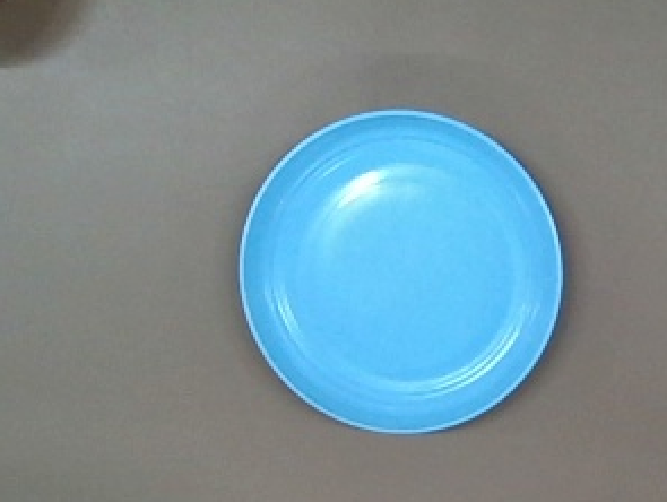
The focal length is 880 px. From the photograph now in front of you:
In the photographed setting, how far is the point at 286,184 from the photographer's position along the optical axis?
0.56m

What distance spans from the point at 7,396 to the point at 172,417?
113mm

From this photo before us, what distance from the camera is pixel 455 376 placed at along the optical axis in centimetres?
55.0

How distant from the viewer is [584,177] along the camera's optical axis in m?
0.54

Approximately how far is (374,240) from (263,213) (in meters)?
0.07

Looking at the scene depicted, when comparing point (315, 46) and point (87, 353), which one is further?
point (87, 353)

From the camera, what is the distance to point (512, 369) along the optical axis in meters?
0.54

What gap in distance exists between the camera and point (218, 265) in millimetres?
586

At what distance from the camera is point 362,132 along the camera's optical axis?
0.55m

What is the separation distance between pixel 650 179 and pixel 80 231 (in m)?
0.36

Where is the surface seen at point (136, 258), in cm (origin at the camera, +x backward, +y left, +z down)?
(-59.6, 12.5, 0.7)

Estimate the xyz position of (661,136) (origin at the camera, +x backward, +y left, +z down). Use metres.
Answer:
(-0.528, -0.201, -0.071)

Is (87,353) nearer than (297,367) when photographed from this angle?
No

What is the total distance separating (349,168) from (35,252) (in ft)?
0.71

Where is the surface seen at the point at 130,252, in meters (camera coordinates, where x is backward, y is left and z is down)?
(-0.597, 0.129, 0.003)

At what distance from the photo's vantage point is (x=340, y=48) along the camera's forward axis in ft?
1.85

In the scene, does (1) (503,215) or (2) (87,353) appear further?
(2) (87,353)

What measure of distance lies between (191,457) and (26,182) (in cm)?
20.7

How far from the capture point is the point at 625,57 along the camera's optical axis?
53.0 cm

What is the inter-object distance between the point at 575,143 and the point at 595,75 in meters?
0.04

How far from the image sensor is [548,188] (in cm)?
54.3
